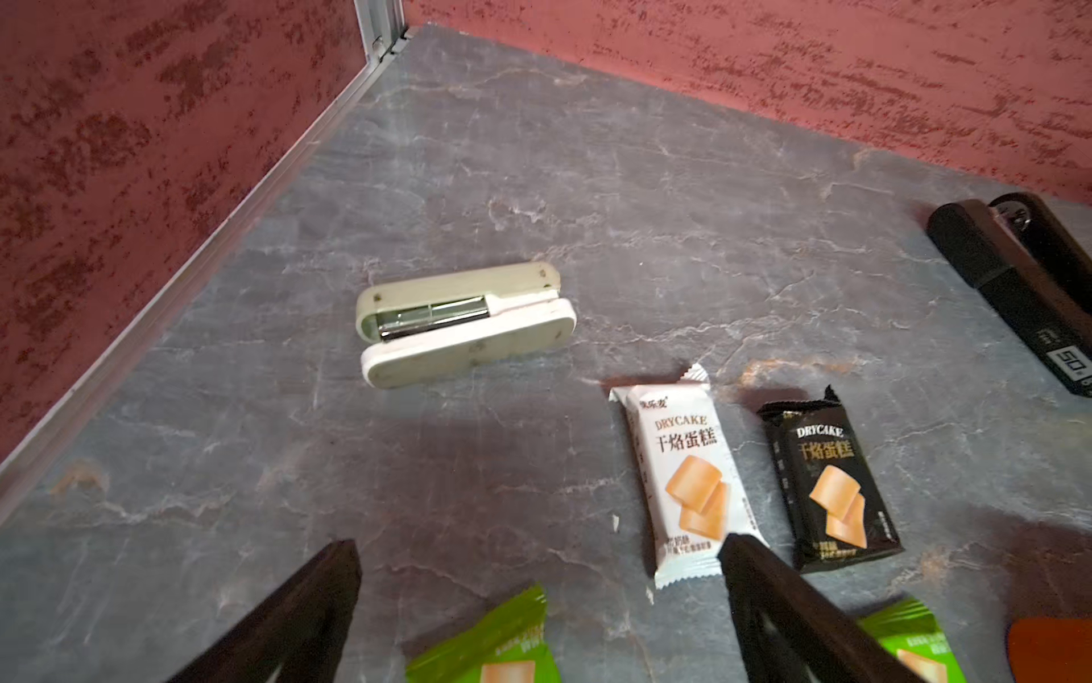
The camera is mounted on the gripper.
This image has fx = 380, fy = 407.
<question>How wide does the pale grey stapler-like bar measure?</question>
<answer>That'd be about 0.044 m.</answer>
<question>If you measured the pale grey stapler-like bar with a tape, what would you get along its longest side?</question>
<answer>My estimate is 0.100 m.</answer>
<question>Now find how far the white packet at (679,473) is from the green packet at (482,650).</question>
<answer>approx 0.102 m</answer>
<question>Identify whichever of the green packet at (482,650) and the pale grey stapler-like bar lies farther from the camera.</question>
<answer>Probably the pale grey stapler-like bar.</answer>
